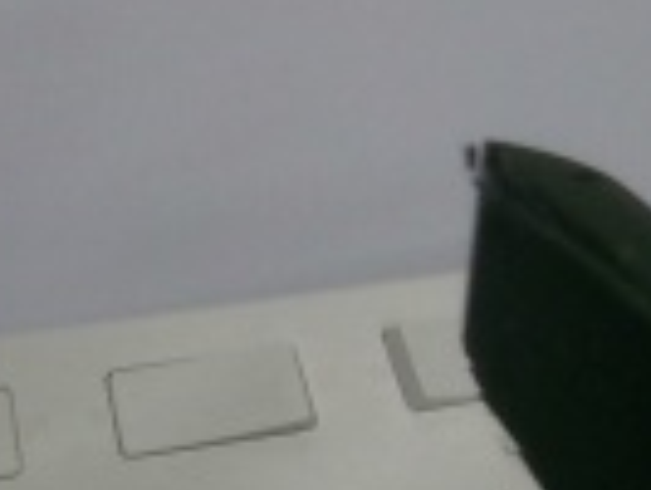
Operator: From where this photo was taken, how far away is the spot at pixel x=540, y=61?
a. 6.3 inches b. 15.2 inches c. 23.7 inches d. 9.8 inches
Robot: d
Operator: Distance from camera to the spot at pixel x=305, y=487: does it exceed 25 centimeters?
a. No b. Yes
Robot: a
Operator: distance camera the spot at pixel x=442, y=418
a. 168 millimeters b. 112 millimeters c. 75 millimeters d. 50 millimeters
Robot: a
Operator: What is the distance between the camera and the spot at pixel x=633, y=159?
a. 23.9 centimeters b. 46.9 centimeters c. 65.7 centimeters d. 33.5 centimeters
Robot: a
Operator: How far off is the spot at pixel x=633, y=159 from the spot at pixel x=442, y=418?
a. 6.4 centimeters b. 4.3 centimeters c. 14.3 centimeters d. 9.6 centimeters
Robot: d
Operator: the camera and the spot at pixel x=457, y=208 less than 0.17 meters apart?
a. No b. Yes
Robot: a
